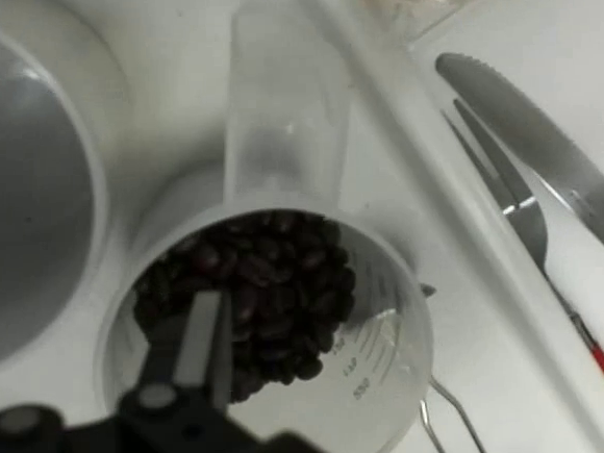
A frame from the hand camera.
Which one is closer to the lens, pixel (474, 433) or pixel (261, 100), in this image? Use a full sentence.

Between pixel (474, 433) and pixel (261, 100), the one that comes first in depth is pixel (261, 100).

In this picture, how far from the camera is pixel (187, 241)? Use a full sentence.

Pixel (187, 241) appears at a camera distance of 22.3 cm.

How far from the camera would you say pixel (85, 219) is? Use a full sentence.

The range from the camera to pixel (85, 219) is 23.1 cm.

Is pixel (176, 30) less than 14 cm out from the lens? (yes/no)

No.

